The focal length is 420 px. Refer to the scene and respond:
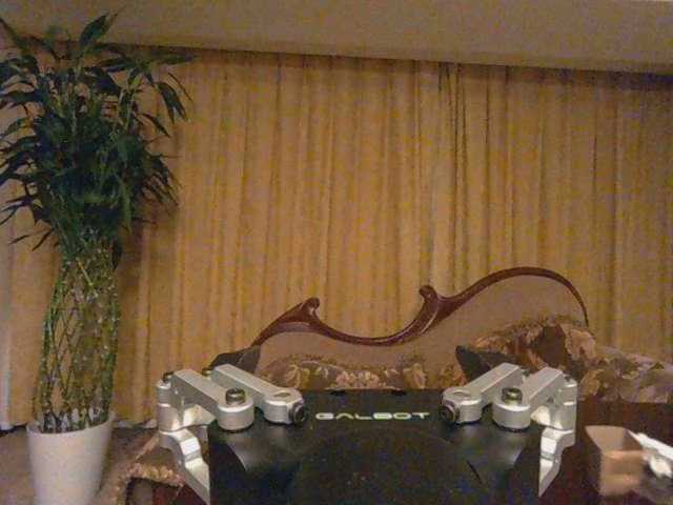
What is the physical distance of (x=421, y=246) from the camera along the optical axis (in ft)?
8.346

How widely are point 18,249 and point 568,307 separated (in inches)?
119.12

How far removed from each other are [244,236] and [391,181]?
96.0cm

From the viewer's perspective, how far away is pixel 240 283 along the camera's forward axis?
252.3cm

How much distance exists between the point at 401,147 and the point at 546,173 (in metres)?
0.944

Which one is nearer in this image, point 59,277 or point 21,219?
point 59,277

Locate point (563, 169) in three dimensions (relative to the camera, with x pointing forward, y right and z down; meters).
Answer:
(2.618, 1.431, -0.557)

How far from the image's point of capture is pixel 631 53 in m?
2.306

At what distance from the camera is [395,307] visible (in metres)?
2.554

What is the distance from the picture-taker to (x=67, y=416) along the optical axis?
1.810 m

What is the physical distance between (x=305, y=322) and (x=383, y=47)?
162.0 centimetres

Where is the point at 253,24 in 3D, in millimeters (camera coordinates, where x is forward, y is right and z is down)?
(2156, -441, -1220)

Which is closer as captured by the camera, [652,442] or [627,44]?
[652,442]

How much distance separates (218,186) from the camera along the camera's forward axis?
98.90 inches

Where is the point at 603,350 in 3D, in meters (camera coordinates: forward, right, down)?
(1.792, 1.156, 0.407)

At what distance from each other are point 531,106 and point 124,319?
2.842m

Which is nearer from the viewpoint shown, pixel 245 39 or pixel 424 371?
pixel 424 371

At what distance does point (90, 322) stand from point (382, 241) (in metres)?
1.603

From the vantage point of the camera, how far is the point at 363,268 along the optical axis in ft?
8.366

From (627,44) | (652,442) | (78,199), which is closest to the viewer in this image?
(652,442)

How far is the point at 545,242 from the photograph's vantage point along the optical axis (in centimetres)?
260.1

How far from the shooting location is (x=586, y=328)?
179.3cm

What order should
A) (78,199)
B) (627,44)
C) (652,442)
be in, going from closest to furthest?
(652,442), (78,199), (627,44)
